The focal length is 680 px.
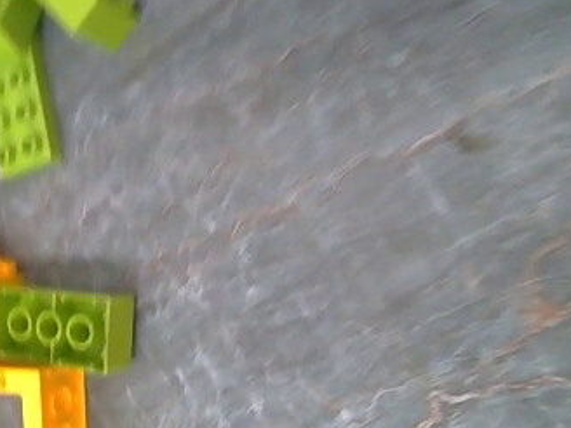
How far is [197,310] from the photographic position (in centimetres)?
28.0

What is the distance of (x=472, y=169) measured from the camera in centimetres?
24.9

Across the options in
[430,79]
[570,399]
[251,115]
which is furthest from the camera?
[251,115]

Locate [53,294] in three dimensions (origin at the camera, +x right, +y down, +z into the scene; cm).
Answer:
(-9.8, 3.4, 27.6)

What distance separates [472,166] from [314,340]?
3.37 inches

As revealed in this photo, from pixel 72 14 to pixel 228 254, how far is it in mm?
116

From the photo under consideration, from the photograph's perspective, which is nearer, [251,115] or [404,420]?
[404,420]

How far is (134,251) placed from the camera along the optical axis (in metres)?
0.291

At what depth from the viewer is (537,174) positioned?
0.794ft

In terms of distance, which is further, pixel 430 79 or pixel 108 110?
pixel 108 110

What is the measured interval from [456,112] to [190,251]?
11.6 cm

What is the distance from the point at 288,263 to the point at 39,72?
0.146 meters

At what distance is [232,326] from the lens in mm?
274

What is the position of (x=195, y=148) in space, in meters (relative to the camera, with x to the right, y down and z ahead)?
(-0.038, -0.027, 0.284)

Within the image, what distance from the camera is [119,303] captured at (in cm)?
27.3

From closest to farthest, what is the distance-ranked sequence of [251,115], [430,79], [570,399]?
[570,399], [430,79], [251,115]

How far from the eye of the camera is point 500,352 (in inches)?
9.53

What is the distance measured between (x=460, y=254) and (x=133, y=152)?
0.141 metres

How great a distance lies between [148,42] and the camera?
0.963 ft

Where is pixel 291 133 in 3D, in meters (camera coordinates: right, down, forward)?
(0.002, -0.031, 0.271)

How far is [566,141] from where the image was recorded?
0.787ft

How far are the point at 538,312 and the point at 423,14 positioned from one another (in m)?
0.112

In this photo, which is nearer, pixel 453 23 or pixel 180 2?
pixel 453 23
